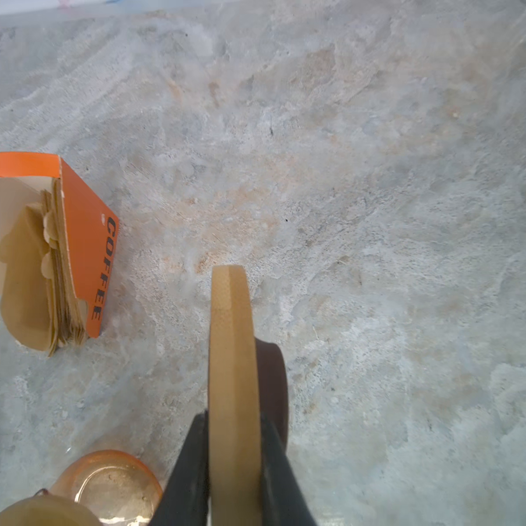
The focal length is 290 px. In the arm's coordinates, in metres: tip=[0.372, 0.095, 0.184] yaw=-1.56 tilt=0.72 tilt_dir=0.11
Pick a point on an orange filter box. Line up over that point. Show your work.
Orange filter box: at (51, 250)
Going straight down, the gripper lands at: (227, 431)
Gap right in the picture ≈ -0.129 m
Gap up in the picture ≈ 0.084 m
Picture right, in the arm's axes = (cos(yaw), sin(yaw)) = (cos(-1.56), sin(-1.56)) = (0.011, -1.000)
Picture up, in the arm's axes = (-sin(yaw), cos(yaw)) = (1.000, 0.011)
Move = gap right × picture right + gap up × picture up = -0.129 × (0.011, -1.000) + 0.084 × (1.000, 0.011) = (0.083, 0.130) m
New position = tip + move = (0.372, 0.095) + (0.083, 0.130) = (0.455, 0.225) m
Length of the move = √(0.083² + 0.130²) = 0.154 m
Lined up to begin with (within 0.02 m)? 0.154 ≥ 0.02, so no
